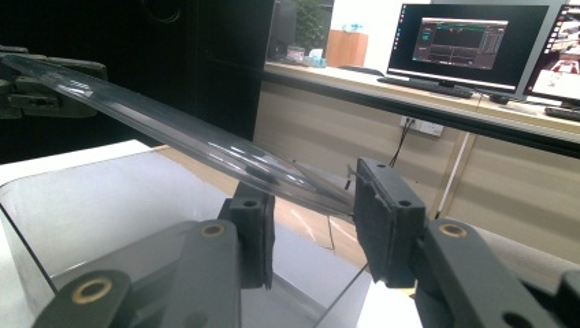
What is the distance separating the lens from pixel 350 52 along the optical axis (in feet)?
12.535

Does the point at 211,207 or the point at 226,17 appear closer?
the point at 211,207

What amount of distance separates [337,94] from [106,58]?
39.31 inches

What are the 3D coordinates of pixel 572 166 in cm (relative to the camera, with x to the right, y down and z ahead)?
(99.3, 0.7, 103.2)

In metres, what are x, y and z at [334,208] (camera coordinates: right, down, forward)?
(0.016, 0.015, 0.102)

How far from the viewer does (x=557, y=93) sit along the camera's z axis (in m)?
1.226

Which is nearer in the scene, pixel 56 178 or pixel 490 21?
pixel 56 178

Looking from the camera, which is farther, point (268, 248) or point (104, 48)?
point (104, 48)

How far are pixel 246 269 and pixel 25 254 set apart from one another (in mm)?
165

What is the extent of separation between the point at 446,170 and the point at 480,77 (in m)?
0.504

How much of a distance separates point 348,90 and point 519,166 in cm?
72.3

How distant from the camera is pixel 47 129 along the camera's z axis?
44.38 inches

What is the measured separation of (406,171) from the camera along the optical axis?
53.66 inches

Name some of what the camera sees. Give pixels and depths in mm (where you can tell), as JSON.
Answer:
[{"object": "lid", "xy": [190, 140]}, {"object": "open box", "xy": [103, 205], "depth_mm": 270}]

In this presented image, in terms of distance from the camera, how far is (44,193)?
0.751ft

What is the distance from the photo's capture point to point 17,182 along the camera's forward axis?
0.213 metres

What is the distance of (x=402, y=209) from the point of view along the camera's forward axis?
7.3cm

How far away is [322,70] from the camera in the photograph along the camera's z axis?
1.707 m
